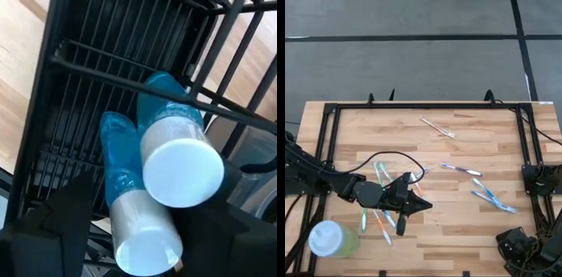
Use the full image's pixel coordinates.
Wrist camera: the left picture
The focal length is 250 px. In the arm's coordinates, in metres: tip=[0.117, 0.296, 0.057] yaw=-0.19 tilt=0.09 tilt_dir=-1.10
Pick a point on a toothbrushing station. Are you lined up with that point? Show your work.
Toothbrushing station: at (88, 100)
Going straight down, the gripper lands at: (129, 181)
Error right in the image ≈ -0.017 m
Error up in the image ≈ 0.019 m
Image right, in the arm's axes = (cos(yaw), sin(yaw)) = (cos(-0.19), sin(-0.19)) = (0.982, -0.189)
Image up, in the arm's axes = (-sin(yaw), cos(yaw)) = (0.189, 0.982)
Move = error right × image right + error up × image up = -0.017 × (0.982, -0.189) + 0.019 × (0.189, 0.982) = (-0.013, 0.022) m
Target = tip + move = (0.117, 0.296) + (-0.013, 0.022) = (0.104, 0.318) m
Distance to move = √((-0.013)² + 0.022²) = 0.026 m
Lined up (within 0.02 m)? 0.026 ≥ 0.02, so no
